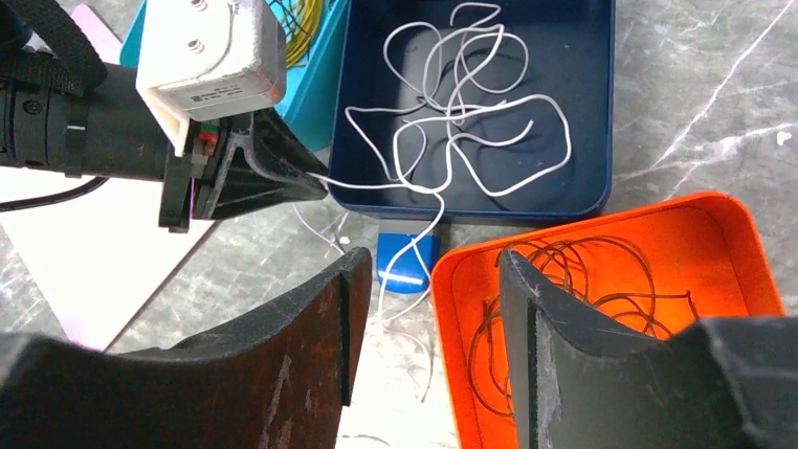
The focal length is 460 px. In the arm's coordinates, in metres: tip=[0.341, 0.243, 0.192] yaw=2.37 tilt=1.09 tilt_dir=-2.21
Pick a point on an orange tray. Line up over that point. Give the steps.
Orange tray: at (733, 237)
Going straight down, the gripper lands at: (509, 281)
Offset right in the image ≈ 0.139 m
Offset up in the image ≈ 0.025 m
Image right, in the arm's axes = (cos(yaw), sin(yaw)) = (cos(2.37), sin(2.37)) = (-0.717, 0.697)
Image up, in the arm's axes = (-sin(yaw), cos(yaw)) = (-0.697, -0.717)
Move = offset right × image right + offset up × image up = 0.139 × (-0.717, 0.697) + 0.025 × (-0.697, -0.717) = (-0.117, 0.079) m
Target = tip + move = (0.341, 0.243) + (-0.117, 0.079) = (0.224, 0.322) m
Length of the move = √((-0.117)² + 0.079²) = 0.141 m
Already lined up (within 0.02 m)? 0.141 ≥ 0.02, so no
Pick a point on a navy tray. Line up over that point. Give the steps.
Navy tray: at (592, 59)
Going straight down, the gripper lands at: (509, 281)
Offset right in the image ≈ 0.065 m
Offset up in the image ≈ 0.160 m
Image right, in the arm's axes = (cos(yaw), sin(yaw)) = (cos(2.37), sin(2.37)) = (-0.717, 0.697)
Image up, in the arm's axes = (-sin(yaw), cos(yaw)) = (-0.697, -0.717)
Move = offset right × image right + offset up × image up = 0.065 × (-0.717, 0.697) + 0.160 × (-0.697, -0.717) = (-0.158, -0.069) m
Target = tip + move = (0.341, 0.243) + (-0.158, -0.069) = (0.183, 0.174) m
Length of the move = √((-0.158)² + (-0.069)²) = 0.172 m
Already lined up (within 0.02 m)? 0.172 ≥ 0.02, so no
